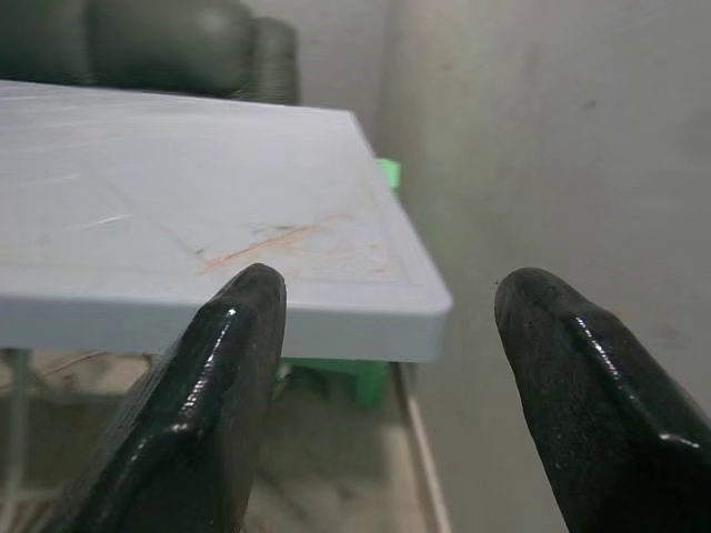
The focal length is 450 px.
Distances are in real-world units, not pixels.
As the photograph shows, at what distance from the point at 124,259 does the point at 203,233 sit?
6.4 cm

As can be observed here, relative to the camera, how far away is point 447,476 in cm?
80.9

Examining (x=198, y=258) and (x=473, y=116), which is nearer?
(x=198, y=258)

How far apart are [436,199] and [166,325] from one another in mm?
787

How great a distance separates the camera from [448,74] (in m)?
0.965

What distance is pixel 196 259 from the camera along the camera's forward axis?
1.023 feet

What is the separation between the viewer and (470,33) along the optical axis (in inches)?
33.66

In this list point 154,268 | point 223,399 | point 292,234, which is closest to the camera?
point 223,399

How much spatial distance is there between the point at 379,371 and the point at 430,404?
22.1 centimetres

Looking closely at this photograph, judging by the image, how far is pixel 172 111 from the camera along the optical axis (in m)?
0.798

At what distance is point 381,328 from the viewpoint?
0.283m

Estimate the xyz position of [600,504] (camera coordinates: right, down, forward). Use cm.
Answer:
(3.5, 3.5, 6.4)

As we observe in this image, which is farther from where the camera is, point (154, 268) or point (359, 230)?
point (359, 230)

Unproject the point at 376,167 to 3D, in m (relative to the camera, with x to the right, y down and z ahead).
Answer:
(0.026, -0.118, 0.574)

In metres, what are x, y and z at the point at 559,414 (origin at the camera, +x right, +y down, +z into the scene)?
(0.034, 0.026, 0.074)

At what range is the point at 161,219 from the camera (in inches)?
14.72

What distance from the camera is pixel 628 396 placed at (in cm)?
6.1

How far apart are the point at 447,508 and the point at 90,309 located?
0.754 meters

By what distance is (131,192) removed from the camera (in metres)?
0.425

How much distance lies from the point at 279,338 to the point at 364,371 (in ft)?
3.476

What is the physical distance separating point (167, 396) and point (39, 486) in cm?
111.3

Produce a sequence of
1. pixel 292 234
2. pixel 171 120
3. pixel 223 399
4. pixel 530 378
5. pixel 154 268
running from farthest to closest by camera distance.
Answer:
pixel 171 120
pixel 292 234
pixel 154 268
pixel 530 378
pixel 223 399

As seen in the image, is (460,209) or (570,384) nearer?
(570,384)
